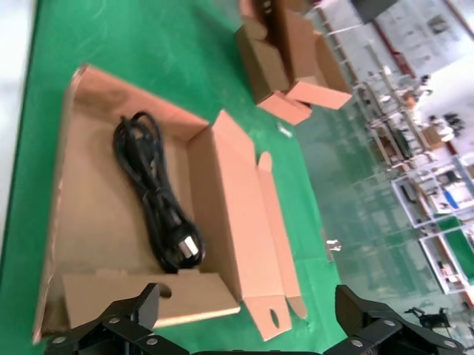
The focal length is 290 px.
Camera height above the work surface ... 282 millimetres
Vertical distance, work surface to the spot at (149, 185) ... 27 millimetres
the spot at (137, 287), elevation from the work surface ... 41 millimetres
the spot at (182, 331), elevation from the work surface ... 0 millimetres
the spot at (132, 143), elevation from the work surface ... 35 millimetres
